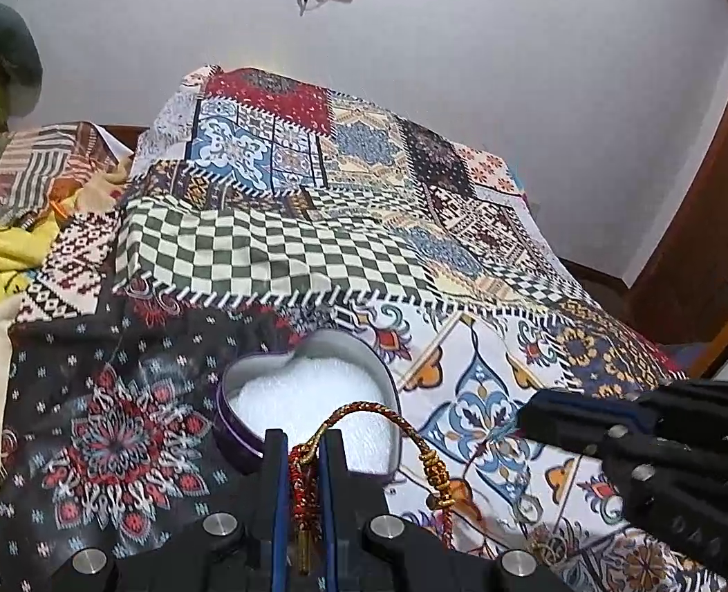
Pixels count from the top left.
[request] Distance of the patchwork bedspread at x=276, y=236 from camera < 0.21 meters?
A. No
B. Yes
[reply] A
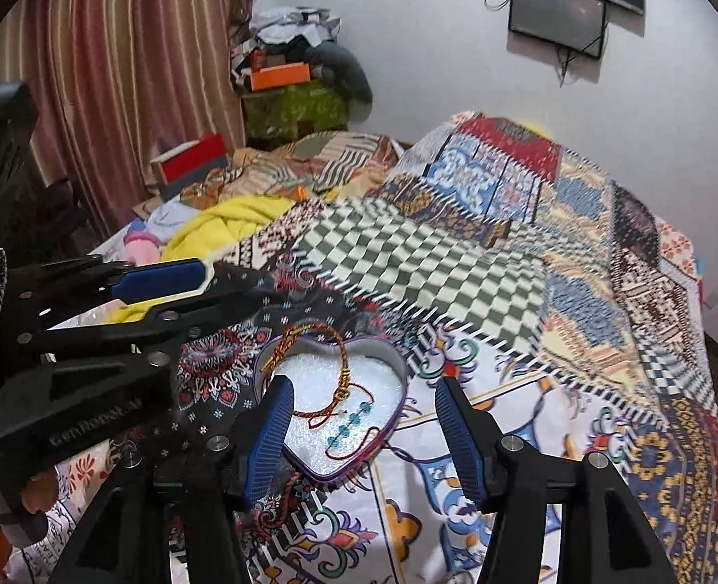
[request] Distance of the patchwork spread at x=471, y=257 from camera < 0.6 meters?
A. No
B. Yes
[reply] B
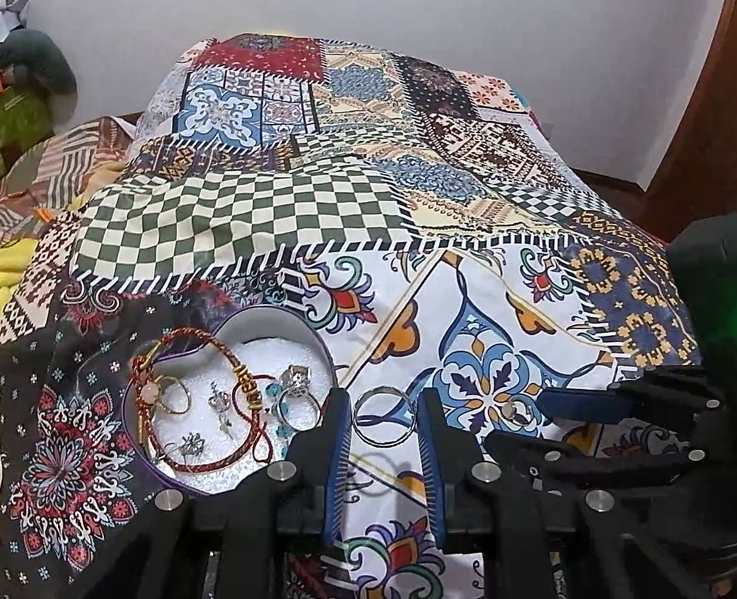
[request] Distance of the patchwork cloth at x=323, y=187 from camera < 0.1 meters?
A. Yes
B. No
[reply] B
